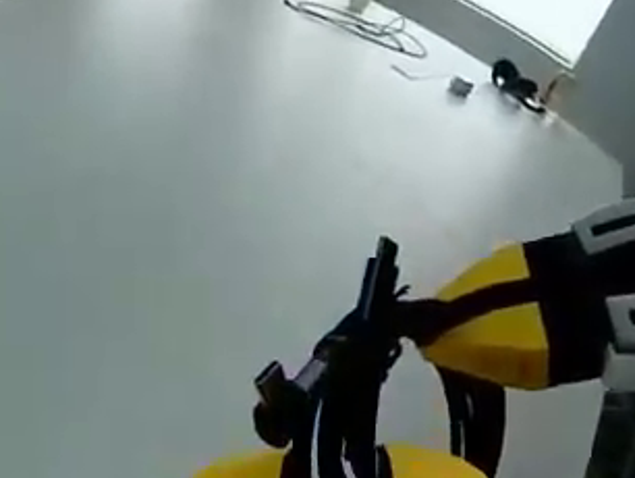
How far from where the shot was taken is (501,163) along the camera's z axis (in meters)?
0.715

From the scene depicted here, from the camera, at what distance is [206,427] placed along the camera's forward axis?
24.0 cm

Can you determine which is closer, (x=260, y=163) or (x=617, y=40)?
(x=260, y=163)

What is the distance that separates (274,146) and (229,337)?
264 mm

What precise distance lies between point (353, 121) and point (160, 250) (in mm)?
378

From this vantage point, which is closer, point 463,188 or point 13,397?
point 13,397

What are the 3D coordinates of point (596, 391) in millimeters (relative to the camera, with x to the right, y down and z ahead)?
(291, 158, 371)

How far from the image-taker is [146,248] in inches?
12.80

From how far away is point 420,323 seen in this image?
14.6 cm

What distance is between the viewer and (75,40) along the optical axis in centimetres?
55.3

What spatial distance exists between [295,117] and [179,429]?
43.1 cm

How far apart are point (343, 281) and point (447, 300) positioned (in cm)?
22.0

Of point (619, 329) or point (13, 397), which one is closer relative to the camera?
point (619, 329)

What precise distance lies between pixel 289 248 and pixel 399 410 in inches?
6.49

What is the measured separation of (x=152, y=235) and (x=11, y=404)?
176mm

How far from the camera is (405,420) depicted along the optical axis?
288 mm

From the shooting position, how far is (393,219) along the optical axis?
46.5 centimetres

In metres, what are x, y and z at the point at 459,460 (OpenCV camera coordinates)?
(0.033, 0.052, 0.090)

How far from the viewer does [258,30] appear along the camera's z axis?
2.648 ft

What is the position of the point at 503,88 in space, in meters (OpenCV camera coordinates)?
(0.558, -0.462, 1.192)

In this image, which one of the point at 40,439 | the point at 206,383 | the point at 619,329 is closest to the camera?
the point at 619,329

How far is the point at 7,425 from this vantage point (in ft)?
0.624

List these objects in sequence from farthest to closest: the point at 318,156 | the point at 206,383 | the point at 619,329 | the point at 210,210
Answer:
the point at 318,156
the point at 210,210
the point at 206,383
the point at 619,329
